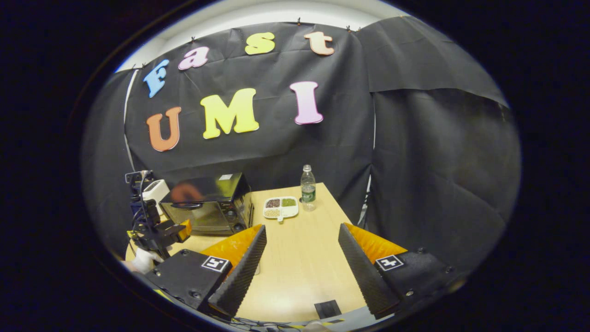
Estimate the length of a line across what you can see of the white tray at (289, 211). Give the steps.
Physical span ≈ 16.2 cm
Edges: (262, 209), (298, 209)
Span in pixels = 298 - 262 = 36 px
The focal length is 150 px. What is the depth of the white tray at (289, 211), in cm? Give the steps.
Depth = focal length × physical span / span in pixels = 150 × 16.2 / 36 = 67.5 cm
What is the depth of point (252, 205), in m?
0.654
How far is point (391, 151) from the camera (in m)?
0.728
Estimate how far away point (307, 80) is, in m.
0.708
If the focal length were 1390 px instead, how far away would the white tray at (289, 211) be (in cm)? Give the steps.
Depth = focal length × physical span / span in pixels = 1390 × 16.2 / 36 = 625.5 cm
